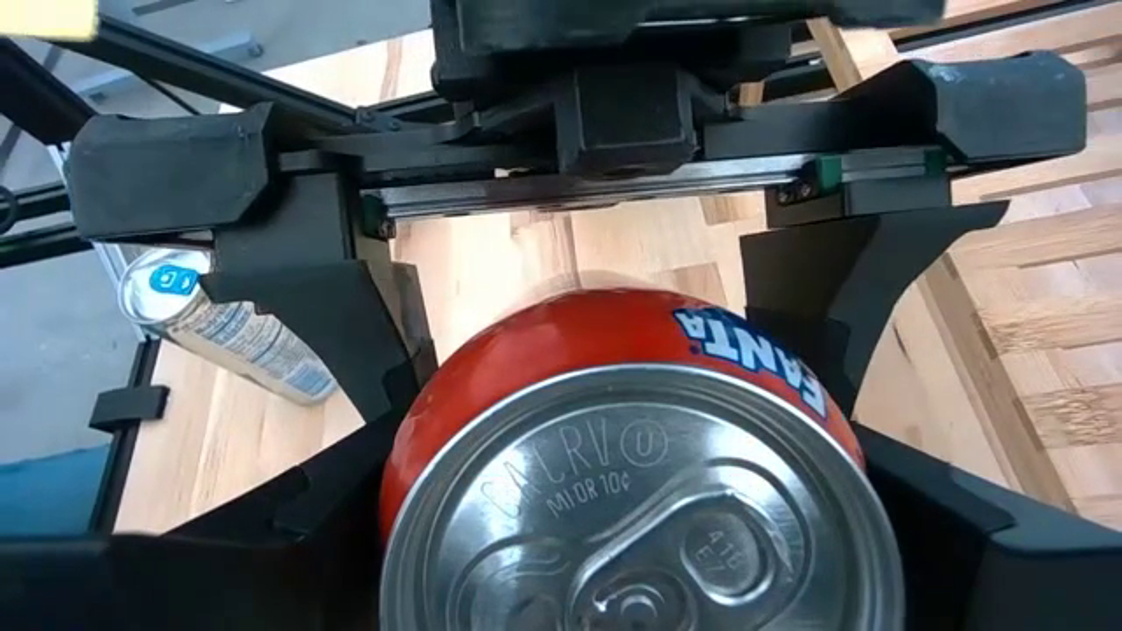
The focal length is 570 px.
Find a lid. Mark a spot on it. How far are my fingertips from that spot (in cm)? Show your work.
Where the fingertips would meet: pixel (610, 416), depth ≈ 10.9 cm
Lid: pixel (640, 502), depth ≈ 6.4 cm
Forward = object depth - fingertip depth = 6.4 - 10.9 = -4.5 cm
Right of the fingertips ≈ -0.1 cm
Down from the fingertips ≈ 0.2 cm
Distance = sqrt(forward^2 + right^2 + down^2) = sqrt((-4.5)^2 + (-0.1)^2 + 0.2^2) = 4.5 cm
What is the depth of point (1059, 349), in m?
0.153
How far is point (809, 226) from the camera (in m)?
0.121
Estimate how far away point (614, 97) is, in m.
0.083
